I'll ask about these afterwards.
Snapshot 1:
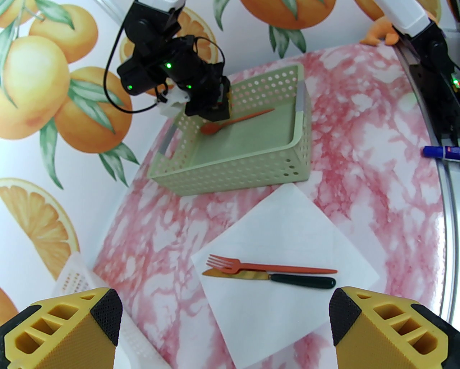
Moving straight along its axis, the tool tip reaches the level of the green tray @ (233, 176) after 274 mm.
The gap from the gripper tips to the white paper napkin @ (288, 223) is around 244 mm.
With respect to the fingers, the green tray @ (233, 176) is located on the right.
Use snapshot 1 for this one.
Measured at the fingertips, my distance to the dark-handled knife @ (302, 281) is 199 mm.
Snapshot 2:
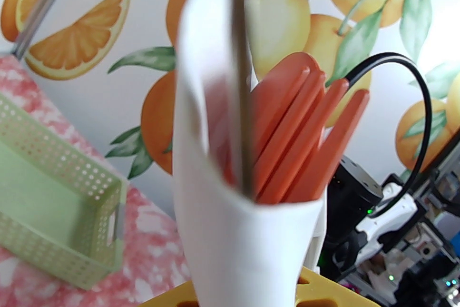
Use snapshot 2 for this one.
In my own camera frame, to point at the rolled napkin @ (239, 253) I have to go up.
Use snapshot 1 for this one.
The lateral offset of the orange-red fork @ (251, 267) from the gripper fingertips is 48 mm to the right.
